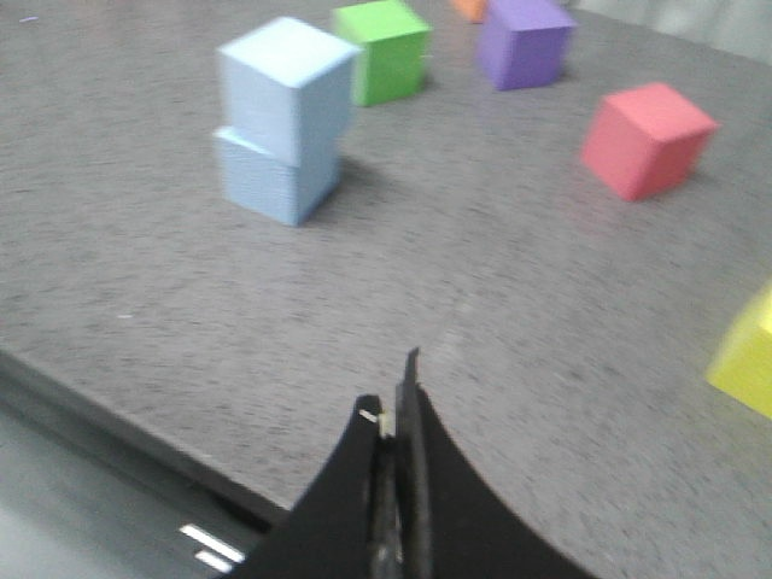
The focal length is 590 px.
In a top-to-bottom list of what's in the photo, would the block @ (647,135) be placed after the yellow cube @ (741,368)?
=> No
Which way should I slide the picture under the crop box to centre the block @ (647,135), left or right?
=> Left
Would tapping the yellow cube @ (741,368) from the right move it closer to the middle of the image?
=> Yes
